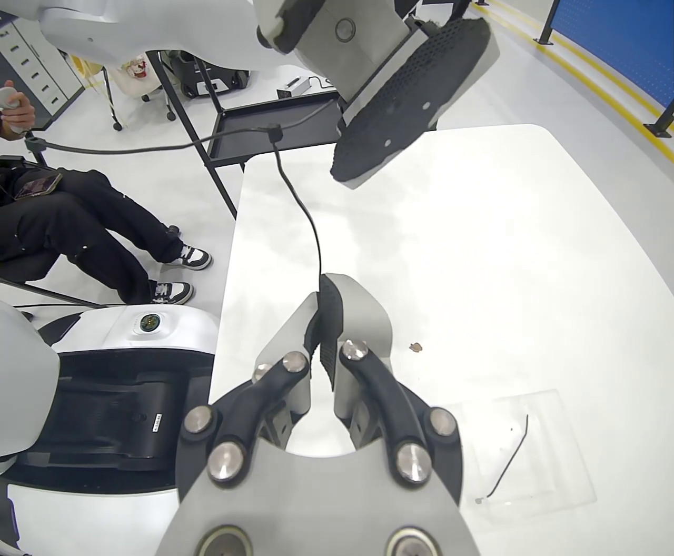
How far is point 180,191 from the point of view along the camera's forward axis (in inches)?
50.28

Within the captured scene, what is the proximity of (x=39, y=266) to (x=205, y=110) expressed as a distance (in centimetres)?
137.4

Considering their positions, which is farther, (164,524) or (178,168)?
(178,168)

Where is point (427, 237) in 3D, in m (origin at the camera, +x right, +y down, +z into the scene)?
(0.144, -0.060, 0.362)

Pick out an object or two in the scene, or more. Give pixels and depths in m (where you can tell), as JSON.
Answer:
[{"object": "zip tie", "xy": [305, 208]}, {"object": "black metal trolley", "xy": [305, 134], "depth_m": 0.784}]

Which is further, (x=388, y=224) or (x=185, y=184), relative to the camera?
(x=185, y=184)

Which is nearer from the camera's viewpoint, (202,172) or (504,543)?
(504,543)

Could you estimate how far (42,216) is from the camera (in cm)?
63.6

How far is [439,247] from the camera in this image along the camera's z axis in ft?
1.150

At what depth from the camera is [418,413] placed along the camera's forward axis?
7.1cm

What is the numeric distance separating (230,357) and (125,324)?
0.457 meters

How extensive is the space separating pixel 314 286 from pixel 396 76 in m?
0.261

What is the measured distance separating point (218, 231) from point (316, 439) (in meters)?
1.054

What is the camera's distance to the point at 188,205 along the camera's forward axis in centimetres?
122.4

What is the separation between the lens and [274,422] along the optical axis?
74mm

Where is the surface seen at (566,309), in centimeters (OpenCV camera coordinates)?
(28.9, 3.5, 28.9)

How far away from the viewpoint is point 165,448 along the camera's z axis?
1.839 feet

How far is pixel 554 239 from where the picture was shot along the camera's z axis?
0.336 meters
